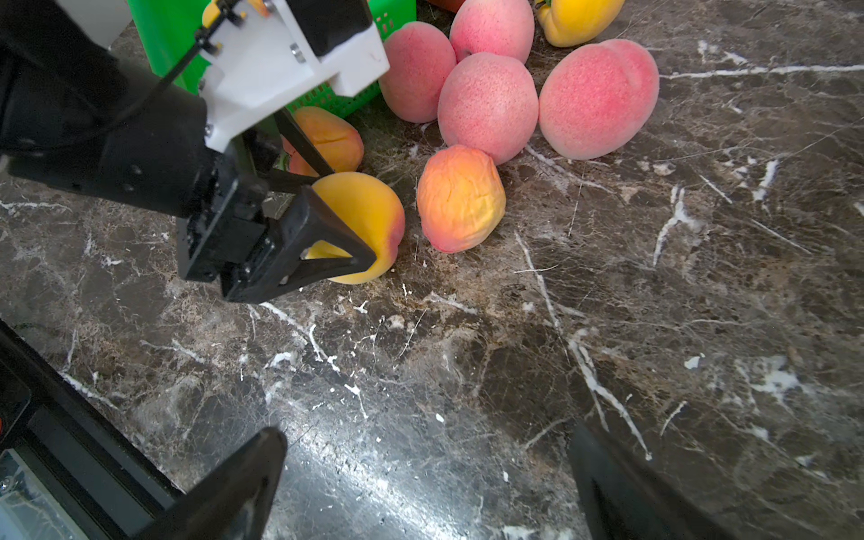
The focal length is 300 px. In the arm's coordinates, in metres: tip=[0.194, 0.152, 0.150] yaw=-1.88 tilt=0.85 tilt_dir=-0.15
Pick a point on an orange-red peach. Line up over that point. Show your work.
Orange-red peach: pixel (460, 190)
Spot straight below the gripper: (465, 413)
Gap right in the picture: about 0.006 m
Gap up in the picture: about 0.135 m
Picture right, in the arm's axes = (cos(yaw), sin(yaw)) = (cos(-1.88), sin(-1.88)) = (-0.304, -0.953)
Picture up, in the arm's axes = (-sin(yaw), cos(yaw)) = (0.953, -0.304)
Move = gap right * picture right + gap up * picture up = 0.006 * (-0.304, -0.953) + 0.135 * (0.953, -0.304) = (0.127, -0.047) m
Goal = tip + move = (0.194, 0.152) + (0.127, -0.047) = (0.321, 0.105) m
Distance to move = sqrt(0.127^2 + (-0.047)^2) = 0.135 m
Lined up to begin with (within 0.02 m)? 0.135 >= 0.02, so no
